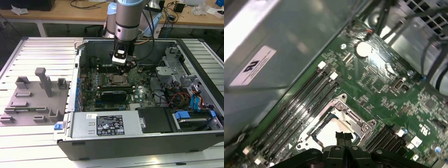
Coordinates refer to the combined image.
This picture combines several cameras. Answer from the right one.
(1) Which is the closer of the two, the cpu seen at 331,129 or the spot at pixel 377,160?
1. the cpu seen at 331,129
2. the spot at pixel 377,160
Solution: 2
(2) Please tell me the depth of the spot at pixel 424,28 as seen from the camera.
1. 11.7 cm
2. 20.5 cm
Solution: 2
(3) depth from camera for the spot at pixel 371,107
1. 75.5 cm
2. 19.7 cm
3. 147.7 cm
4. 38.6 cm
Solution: 2
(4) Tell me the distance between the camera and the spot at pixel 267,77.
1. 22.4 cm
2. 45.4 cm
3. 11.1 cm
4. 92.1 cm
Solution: 3
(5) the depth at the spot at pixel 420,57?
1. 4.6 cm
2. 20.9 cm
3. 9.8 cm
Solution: 2
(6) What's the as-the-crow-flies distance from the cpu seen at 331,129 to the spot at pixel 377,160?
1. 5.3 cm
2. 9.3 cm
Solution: 2
